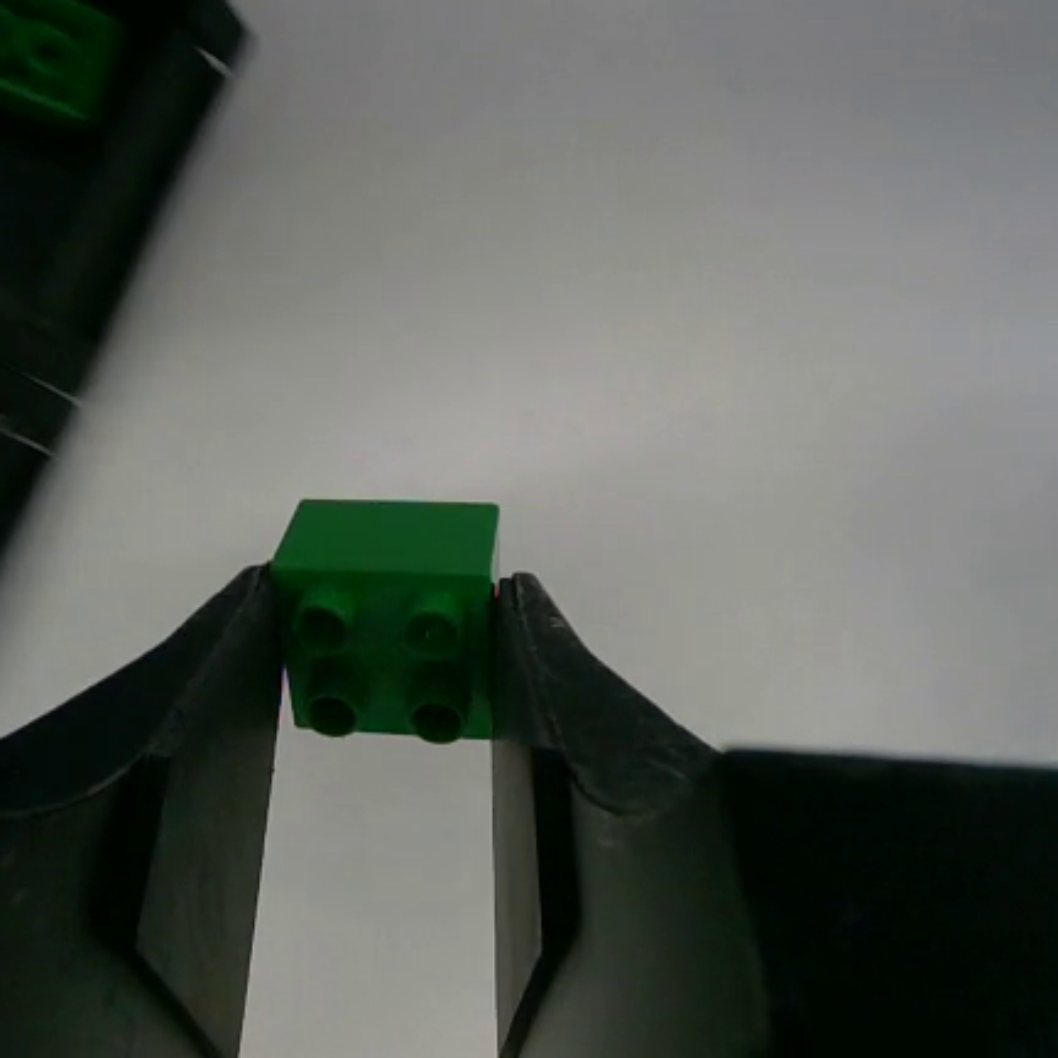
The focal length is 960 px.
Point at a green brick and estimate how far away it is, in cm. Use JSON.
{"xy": [385, 586], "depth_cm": 13.5}
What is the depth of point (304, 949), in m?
0.32
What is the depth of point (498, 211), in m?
0.34
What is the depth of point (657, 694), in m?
0.36
